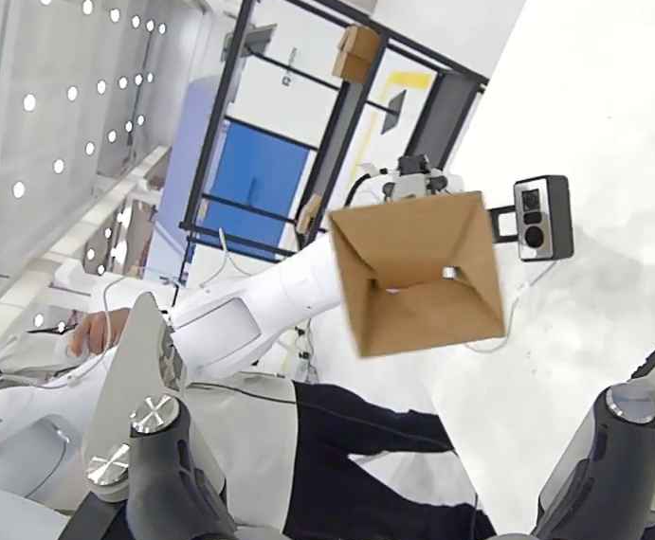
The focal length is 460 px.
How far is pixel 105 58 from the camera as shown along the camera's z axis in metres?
5.521

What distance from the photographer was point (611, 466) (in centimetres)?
6.1

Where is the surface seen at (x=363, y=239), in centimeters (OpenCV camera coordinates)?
(1.6, -1.5, 23.6)

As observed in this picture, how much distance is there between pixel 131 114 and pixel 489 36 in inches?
194.75

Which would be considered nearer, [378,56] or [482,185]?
[482,185]

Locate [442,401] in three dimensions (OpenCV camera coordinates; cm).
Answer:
(14.5, 17.7, 59.7)

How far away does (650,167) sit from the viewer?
0.351 meters

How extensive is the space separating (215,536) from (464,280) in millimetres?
207

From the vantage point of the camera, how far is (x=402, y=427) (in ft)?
3.731

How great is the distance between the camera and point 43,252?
5.499 metres

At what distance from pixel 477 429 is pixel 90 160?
6.225m

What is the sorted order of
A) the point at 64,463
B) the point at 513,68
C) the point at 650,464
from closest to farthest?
1. the point at 650,464
2. the point at 64,463
3. the point at 513,68

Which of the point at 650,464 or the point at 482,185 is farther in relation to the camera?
the point at 482,185

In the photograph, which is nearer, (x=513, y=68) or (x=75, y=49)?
(x=513, y=68)

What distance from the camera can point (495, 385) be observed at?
49.8cm

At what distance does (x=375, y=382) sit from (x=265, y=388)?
1403mm

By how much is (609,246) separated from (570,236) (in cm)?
8.2

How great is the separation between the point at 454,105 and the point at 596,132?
3.559ft

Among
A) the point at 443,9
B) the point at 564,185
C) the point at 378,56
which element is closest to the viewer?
the point at 564,185

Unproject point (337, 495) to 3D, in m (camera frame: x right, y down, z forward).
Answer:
(0.013, 0.471, 0.958)

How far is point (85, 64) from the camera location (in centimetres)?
538.9

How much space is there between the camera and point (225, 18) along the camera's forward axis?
505.8 centimetres

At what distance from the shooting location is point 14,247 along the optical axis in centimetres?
534.1
